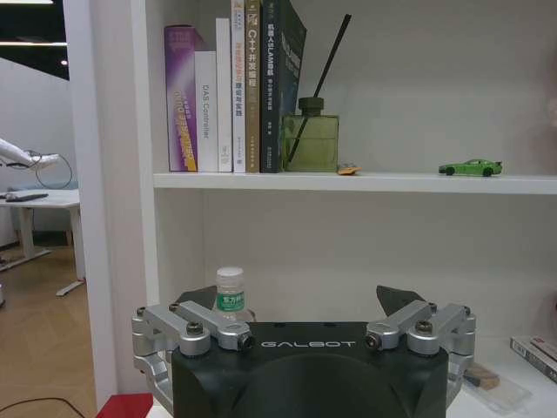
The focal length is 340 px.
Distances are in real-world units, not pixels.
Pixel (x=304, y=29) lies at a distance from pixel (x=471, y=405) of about 26.7 inches.
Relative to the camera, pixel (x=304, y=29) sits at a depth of 23.9 inches.
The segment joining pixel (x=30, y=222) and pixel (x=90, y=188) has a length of 132.3 inches.
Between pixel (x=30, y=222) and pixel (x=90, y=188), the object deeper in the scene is pixel (x=30, y=222).
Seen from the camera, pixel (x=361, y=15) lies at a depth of 24.5 inches.
